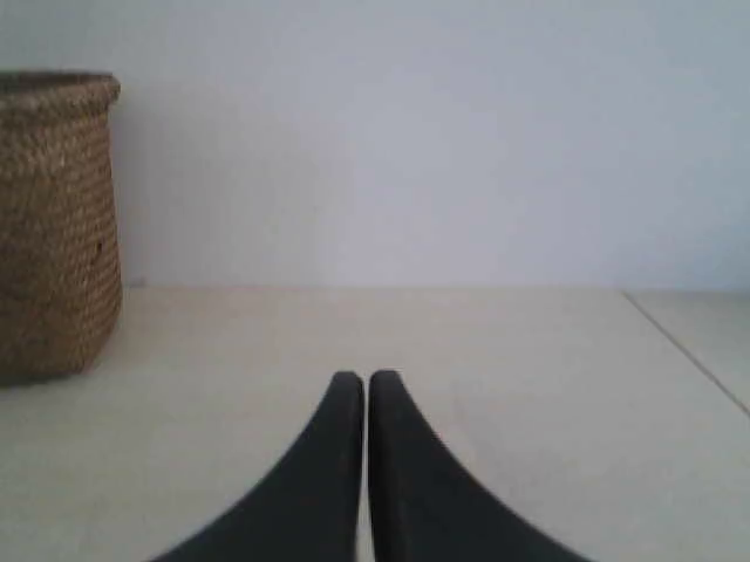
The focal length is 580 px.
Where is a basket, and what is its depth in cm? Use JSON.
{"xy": [53, 224], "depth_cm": 47.5}
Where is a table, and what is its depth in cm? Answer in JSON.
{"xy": [691, 353], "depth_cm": 58.3}
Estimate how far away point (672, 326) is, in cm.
63.4
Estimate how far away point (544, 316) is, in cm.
64.7
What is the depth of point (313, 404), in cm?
48.7
